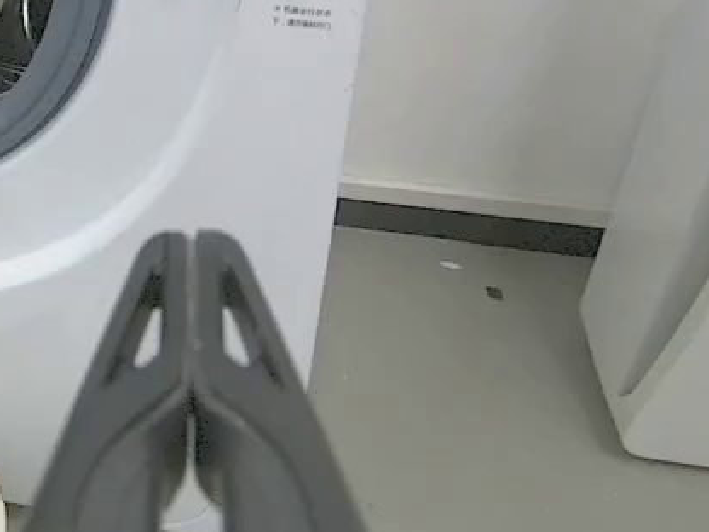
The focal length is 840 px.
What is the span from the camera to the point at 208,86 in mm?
445

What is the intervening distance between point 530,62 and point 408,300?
29.5 centimetres

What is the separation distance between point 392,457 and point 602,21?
501 mm

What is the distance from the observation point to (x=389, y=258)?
1061 mm

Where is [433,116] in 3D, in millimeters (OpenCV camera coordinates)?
(89, -173, 996)

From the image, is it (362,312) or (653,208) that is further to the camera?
(362,312)

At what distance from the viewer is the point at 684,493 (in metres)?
0.819

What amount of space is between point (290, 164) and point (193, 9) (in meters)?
0.098

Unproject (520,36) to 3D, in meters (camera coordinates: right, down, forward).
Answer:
(0.174, -0.247, 0.938)

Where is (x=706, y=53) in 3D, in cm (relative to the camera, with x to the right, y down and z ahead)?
(27.1, -16.8, 71.1)

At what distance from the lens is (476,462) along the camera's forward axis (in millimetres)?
812

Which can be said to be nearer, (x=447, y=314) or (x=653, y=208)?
(x=653, y=208)

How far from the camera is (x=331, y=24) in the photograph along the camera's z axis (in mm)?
413

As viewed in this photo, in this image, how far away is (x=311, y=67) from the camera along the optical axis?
426mm

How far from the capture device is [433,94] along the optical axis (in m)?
0.980

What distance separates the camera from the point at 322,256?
1.629 ft

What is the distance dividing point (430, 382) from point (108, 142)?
1.665 ft

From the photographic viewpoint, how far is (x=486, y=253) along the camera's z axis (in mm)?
1094

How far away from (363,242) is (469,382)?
256 mm

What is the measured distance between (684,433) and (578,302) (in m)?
0.249
